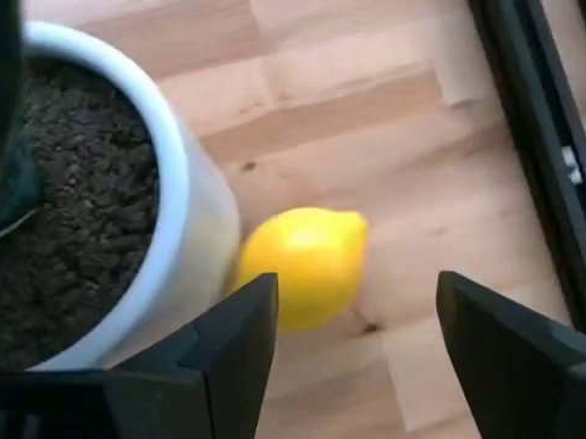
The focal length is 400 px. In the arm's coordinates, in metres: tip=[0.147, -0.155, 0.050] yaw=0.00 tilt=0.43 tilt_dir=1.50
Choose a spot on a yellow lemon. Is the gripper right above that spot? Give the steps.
Yellow lemon: at (298, 268)
Spot straight below the gripper: (344, 273)
Gap right in the picture ≈ -0.019 m
Gap up in the picture ≈ 0.004 m
Picture right, in the arm's axes = (cos(yaw), sin(yaw)) = (cos(0.00), sin(0.00)) = (1.000, 0.000)
Picture up, in the arm's axes = (-sin(yaw), cos(yaw)) = (0.000, 1.000)
Move = gap right × picture right + gap up × picture up = -0.019 × (1.000, 0.000) + 0.004 × (0.000, 1.000) = (-0.019, 0.004) m
Goal = tip + move = (0.147, -0.155) + (-0.019, 0.004) = (0.128, -0.151) m
Length of the move = √((-0.019)² + 0.004²) = 0.019 m
Lined up (within 0.02 m)? 0.019 < 0.02, so yes
